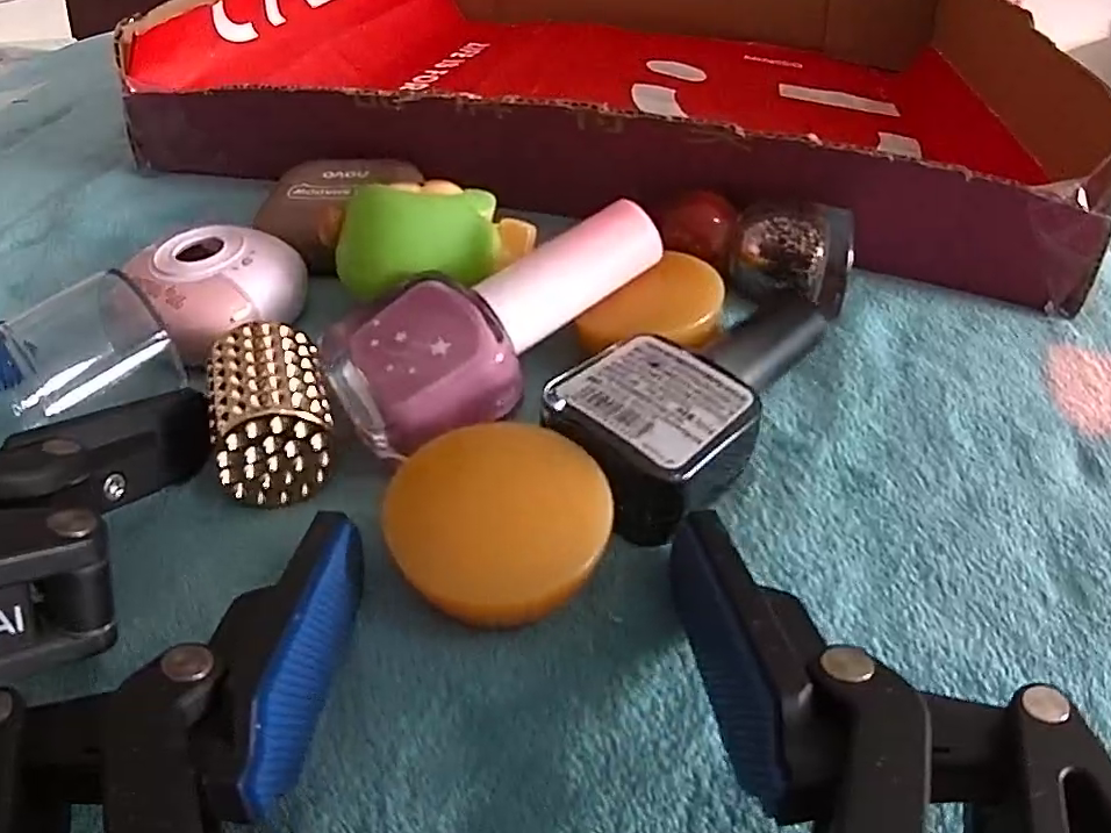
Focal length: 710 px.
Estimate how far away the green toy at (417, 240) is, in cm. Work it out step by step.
Real span ≈ 3.9 cm
Endpoints: (337, 242), (498, 239)
Span in pixels = √((498 - 337)² + (242 - 239)²) = 161 px
Depth = focal length × real span / span in pixels = 710 × 3.9 / 161 = 17.2 cm
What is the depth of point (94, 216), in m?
0.24
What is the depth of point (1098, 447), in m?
0.14
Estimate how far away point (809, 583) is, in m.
0.12
